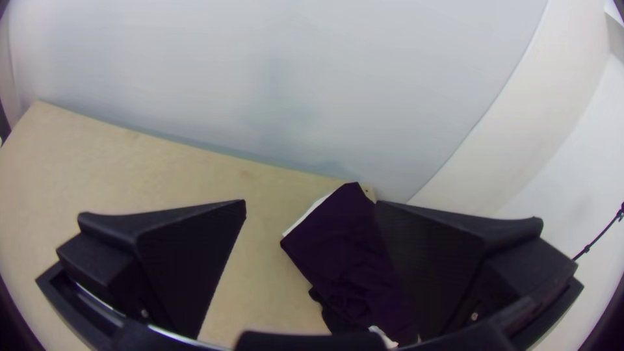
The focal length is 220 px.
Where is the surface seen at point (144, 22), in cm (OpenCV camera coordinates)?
(-34.0, -25.7, 29.9)

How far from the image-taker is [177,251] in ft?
0.177

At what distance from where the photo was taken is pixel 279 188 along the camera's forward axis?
0.464 m

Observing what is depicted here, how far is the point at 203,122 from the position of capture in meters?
0.486

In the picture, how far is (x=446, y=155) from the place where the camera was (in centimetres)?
63.3

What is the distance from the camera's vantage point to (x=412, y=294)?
6.7cm

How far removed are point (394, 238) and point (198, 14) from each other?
1.458 ft

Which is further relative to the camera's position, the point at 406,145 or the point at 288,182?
the point at 406,145

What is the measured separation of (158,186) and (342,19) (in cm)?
46.9

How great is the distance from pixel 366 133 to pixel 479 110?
1.180ft

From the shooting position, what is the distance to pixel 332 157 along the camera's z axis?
0.600 meters

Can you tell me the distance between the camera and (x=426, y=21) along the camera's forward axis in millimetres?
350

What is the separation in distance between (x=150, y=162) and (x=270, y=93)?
0.993ft

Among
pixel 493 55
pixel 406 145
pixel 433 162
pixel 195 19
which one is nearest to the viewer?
pixel 195 19

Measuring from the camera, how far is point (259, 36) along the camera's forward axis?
0.368 meters

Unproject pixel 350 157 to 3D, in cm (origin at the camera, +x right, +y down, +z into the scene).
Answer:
(10.4, 2.3, 60.6)

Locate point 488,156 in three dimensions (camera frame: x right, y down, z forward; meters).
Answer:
(0.548, 0.023, 0.538)

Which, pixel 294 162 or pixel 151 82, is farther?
pixel 294 162

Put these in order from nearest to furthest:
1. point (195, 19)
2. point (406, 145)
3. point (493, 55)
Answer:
point (195, 19) < point (493, 55) < point (406, 145)

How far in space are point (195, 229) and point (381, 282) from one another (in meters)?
0.320

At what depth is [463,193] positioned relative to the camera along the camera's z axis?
2.063 ft

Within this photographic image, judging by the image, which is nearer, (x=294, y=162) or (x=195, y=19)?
(x=195, y=19)

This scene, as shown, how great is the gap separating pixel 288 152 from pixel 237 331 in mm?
430
